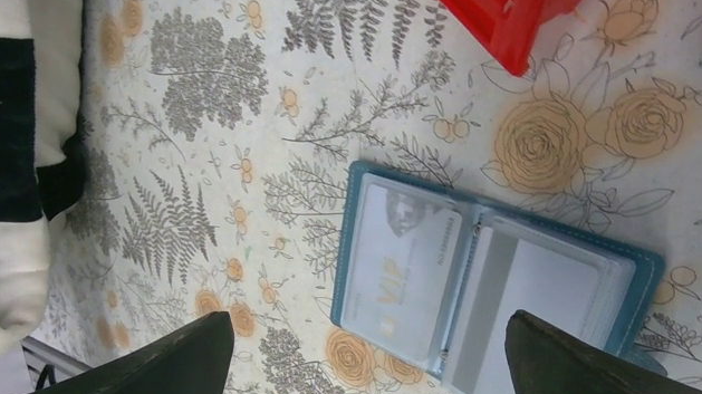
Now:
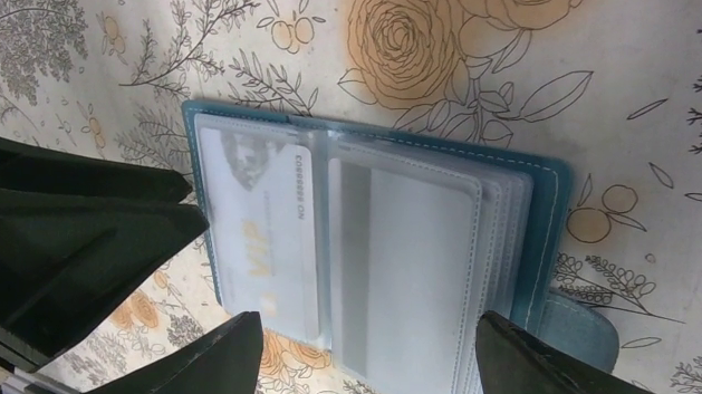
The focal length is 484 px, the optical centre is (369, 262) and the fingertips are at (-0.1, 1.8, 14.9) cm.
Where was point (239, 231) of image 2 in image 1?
[379, 266]
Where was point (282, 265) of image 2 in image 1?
[411, 297]
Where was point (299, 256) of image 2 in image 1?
[429, 292]
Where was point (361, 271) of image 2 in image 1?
[489, 312]
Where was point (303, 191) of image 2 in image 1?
[447, 244]
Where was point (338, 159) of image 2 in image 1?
[492, 228]
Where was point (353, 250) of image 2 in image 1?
[486, 295]
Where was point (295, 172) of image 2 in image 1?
[444, 229]
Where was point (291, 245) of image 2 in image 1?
[424, 283]
